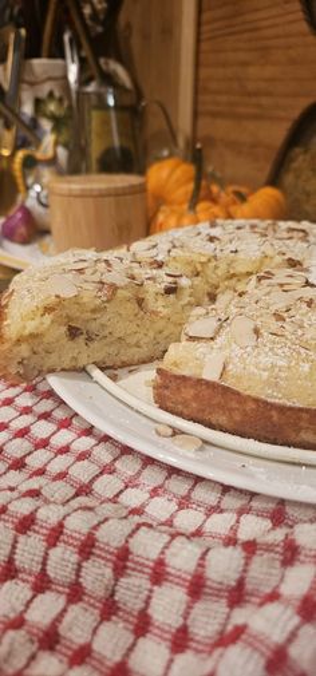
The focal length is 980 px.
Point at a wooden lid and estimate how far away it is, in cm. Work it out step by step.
Location: (97, 185)
Edge pixels: (48, 186), (145, 184)
Size in the image = √((145 − 48)² + (186 − 184)²) = 97 px
True size ≈ 8.9 cm
Depth = focal length × true size / size in the image = 980 × 8.9 / 97 = 89.9 cm
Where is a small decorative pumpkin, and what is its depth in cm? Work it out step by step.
Location: (188, 209)
Edge pixels: (153, 233), (201, 147)
Size in the image = √((201 − 153)² + (233 − 147)²) = 98 px
True size ≈ 9.6 cm
Depth = focal length × true size / size in the image = 980 × 9.6 / 98 = 96.0 cm
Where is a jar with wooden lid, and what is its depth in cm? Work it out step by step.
Location: (97, 210)
Edge pixels: (50, 214), (145, 205)
Size in the image = √((145 − 50)² + (214 − 205)²) = 95 px
True size ≈ 8.9 cm
Depth = focal length × true size / size in the image = 980 × 8.9 / 95 = 91.8 cm
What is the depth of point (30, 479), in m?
0.62
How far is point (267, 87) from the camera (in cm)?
101.2
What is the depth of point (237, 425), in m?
0.63
